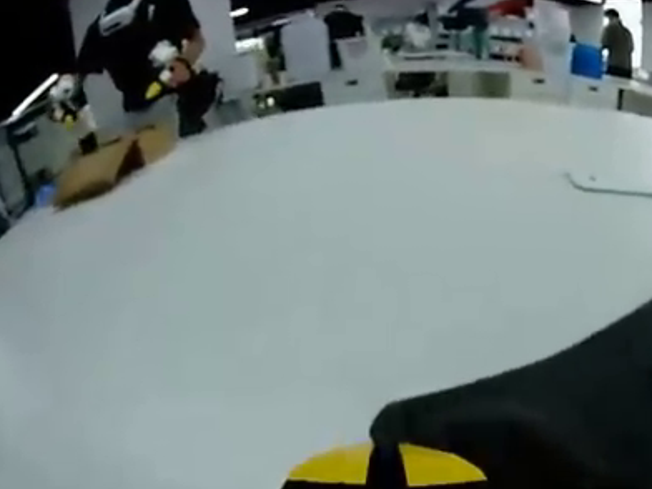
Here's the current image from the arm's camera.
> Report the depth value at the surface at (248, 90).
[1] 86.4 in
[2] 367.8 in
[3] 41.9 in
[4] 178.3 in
[1]
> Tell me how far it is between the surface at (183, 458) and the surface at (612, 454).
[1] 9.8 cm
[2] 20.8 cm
[2]
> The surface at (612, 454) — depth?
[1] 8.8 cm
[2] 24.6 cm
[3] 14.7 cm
[1]
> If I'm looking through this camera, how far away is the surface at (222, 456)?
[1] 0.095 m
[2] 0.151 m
[2]
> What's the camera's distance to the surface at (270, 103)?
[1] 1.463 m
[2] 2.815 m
[2]
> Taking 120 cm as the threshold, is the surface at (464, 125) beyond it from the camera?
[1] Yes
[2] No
[2]
